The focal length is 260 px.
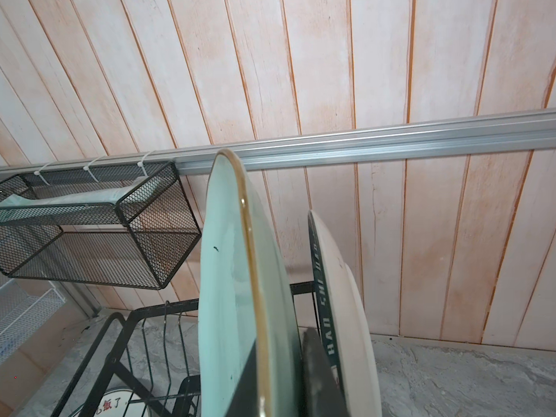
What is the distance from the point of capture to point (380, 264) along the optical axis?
1.481 feet

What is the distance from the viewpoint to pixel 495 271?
1.326ft

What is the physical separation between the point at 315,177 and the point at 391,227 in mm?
142

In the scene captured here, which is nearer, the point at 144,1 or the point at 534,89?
the point at 534,89

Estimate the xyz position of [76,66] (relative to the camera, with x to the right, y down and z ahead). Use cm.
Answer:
(-30.5, -20.3, 39.4)

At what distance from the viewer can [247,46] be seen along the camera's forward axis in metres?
0.327

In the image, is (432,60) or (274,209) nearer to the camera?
(432,60)

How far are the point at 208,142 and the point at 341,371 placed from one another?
36.0 centimetres

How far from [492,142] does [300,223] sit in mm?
277

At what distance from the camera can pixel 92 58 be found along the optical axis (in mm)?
382

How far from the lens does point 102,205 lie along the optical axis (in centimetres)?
30.4

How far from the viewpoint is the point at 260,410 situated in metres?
0.058

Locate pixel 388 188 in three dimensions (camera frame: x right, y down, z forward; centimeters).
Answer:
(16.1, -2.7, 38.0)

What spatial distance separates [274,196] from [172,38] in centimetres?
25.3

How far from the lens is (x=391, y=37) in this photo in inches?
11.19

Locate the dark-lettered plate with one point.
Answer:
[345,289]

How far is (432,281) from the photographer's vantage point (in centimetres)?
44.3

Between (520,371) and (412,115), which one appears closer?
(412,115)
